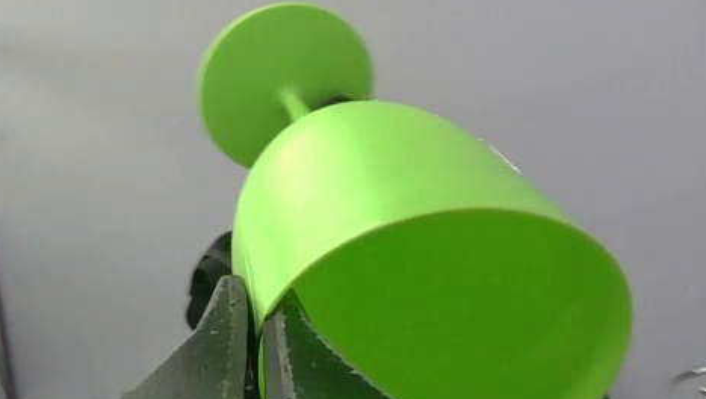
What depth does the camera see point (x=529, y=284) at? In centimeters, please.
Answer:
about 16.1 cm
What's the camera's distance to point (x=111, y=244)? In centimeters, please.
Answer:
about 75.2 cm
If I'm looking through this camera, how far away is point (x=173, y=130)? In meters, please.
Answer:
about 0.773 m
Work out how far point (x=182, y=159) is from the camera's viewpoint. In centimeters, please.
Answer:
about 77.2 cm
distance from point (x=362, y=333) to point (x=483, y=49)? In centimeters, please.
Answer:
about 71.5 cm
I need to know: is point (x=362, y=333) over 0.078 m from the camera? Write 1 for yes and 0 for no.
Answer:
1
